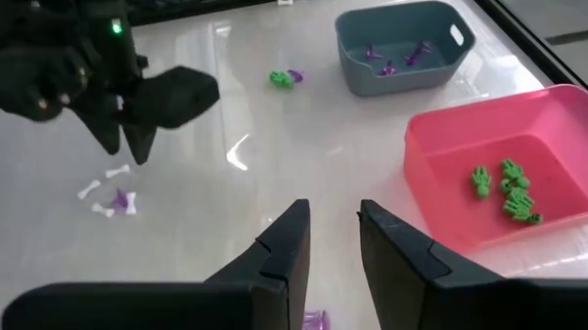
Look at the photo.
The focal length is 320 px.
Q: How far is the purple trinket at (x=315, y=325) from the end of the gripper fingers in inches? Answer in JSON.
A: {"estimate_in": 7.6}
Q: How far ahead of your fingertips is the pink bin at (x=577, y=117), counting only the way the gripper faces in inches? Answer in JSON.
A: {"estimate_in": 8.3}
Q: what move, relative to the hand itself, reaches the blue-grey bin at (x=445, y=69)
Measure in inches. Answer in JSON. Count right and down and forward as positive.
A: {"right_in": 5.7, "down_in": -1.1, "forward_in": 11.3}
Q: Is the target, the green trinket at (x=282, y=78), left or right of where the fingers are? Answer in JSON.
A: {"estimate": "left"}
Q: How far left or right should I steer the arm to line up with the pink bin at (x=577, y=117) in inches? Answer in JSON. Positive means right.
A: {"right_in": 9.9}
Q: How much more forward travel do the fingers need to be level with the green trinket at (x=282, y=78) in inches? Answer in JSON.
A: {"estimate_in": 12.9}
